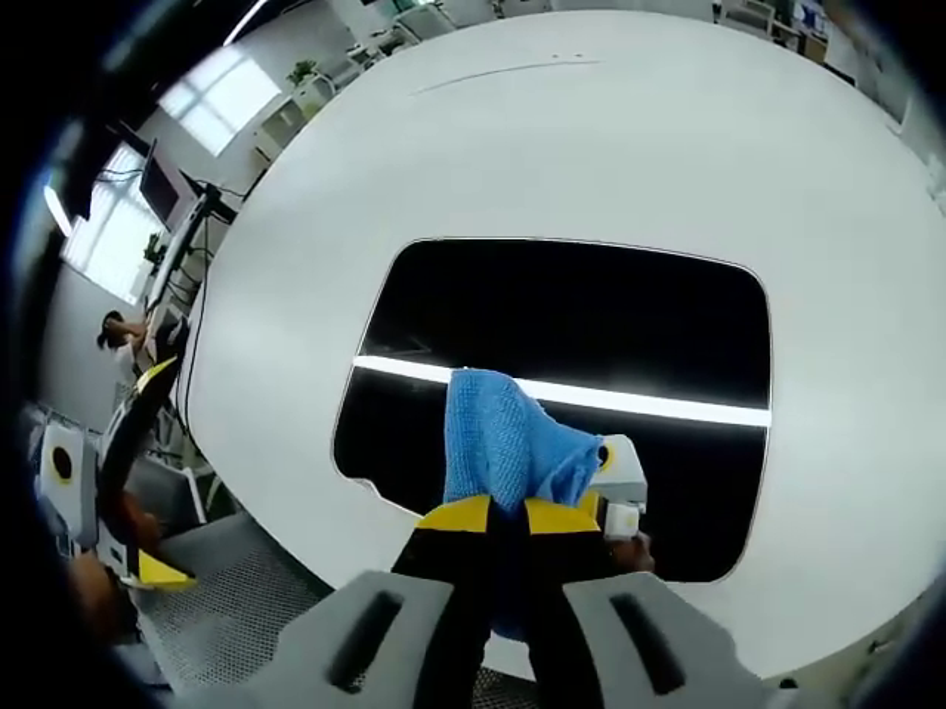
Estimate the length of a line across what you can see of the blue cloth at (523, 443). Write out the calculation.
Physical size ~ 5.8 cm
Endpoints: (446, 435), (596, 452)
Apparent size = sqrt((596 - 446)**2 + (452 - 435)**2) = 151 px
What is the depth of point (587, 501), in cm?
10.9
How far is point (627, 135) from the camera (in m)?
0.18
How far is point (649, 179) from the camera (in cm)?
16.5
